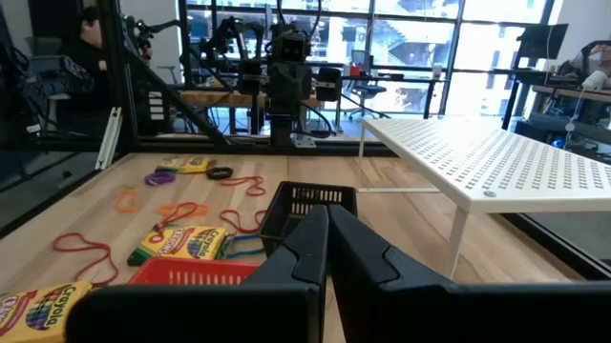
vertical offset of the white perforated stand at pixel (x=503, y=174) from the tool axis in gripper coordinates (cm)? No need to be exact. 5 cm down
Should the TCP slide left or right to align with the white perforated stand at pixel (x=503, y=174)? Right
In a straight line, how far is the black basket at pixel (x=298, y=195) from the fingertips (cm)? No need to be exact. About 36 cm
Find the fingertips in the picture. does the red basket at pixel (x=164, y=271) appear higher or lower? Lower
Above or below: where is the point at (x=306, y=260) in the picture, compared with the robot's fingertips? Below
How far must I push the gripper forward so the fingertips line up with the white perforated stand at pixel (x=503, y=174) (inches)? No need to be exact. About 7 in
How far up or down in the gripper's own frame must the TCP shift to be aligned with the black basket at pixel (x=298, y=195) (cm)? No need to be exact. 15 cm down
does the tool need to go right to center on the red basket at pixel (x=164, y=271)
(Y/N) N
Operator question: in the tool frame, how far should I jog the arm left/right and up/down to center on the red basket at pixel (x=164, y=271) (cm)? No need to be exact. 15 cm left, then 14 cm down
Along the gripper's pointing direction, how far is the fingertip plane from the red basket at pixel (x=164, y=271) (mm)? About 149 mm
